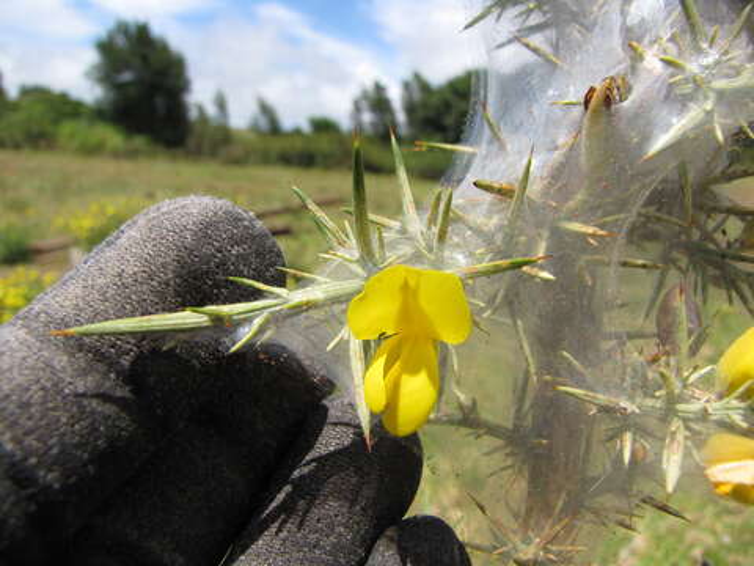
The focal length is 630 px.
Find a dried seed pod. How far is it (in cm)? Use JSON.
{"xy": [673, 319], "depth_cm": 10.4}
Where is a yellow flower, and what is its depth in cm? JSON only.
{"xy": [407, 340], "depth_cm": 9.0}
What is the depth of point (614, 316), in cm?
10.7
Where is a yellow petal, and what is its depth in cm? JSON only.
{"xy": [412, 387], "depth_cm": 8.4}
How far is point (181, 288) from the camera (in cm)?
10.5
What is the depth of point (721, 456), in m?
0.097
